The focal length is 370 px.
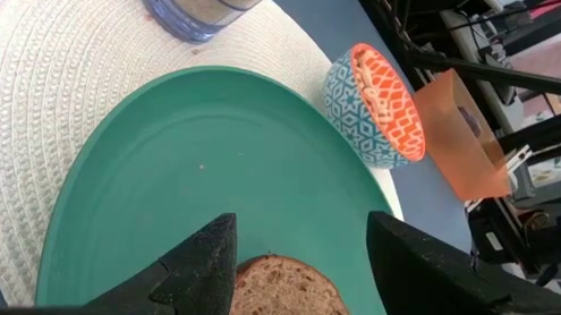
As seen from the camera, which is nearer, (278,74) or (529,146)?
(278,74)

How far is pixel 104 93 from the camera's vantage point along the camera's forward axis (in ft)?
0.630

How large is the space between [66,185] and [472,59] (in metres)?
0.950

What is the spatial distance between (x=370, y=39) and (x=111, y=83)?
1.559 feet

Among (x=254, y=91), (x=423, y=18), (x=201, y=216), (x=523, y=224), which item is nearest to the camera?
(x=201, y=216)

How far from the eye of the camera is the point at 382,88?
38.7 centimetres

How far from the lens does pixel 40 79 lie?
16.9 cm

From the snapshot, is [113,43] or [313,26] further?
[313,26]

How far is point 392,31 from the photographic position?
25.51 inches

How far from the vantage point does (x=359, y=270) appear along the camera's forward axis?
0.276 metres

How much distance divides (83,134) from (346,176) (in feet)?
0.633

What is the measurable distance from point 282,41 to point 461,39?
2.313 ft

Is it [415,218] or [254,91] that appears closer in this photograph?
[254,91]

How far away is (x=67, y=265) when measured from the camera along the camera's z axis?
12.3 centimetres

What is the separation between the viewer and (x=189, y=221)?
0.193 metres

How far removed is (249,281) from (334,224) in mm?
119

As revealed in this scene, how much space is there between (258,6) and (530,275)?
0.787m

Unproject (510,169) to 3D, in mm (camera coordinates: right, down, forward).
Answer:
(376, 20, 611)

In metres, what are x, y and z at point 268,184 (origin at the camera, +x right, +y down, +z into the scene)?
(-0.009, 0.018, 0.249)

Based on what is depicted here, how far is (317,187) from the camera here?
0.927ft

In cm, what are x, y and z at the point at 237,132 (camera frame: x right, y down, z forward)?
(-2.8, -1.6, 23.9)

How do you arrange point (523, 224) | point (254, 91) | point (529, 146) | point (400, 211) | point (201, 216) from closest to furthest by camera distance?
point (201, 216), point (254, 91), point (400, 211), point (529, 146), point (523, 224)

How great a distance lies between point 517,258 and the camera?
2.475ft
